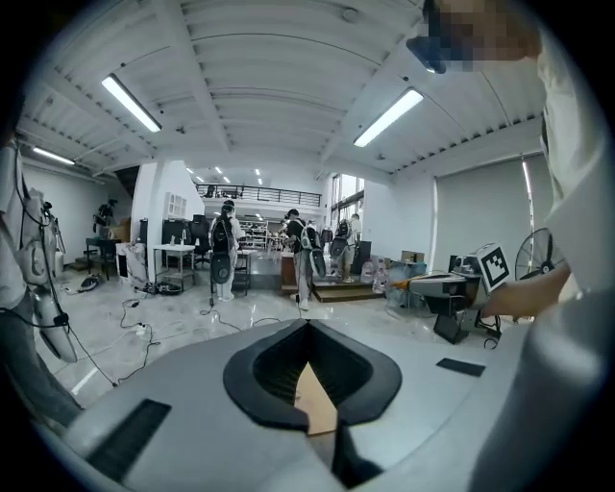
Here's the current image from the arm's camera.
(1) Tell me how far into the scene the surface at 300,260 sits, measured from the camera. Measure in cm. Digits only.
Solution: 223.5
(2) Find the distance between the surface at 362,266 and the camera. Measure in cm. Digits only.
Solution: 332.2
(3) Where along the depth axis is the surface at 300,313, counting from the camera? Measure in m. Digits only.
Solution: 2.054
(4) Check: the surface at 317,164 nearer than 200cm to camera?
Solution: nope
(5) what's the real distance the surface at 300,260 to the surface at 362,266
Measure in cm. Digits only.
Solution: 181.9
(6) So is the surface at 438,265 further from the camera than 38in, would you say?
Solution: yep
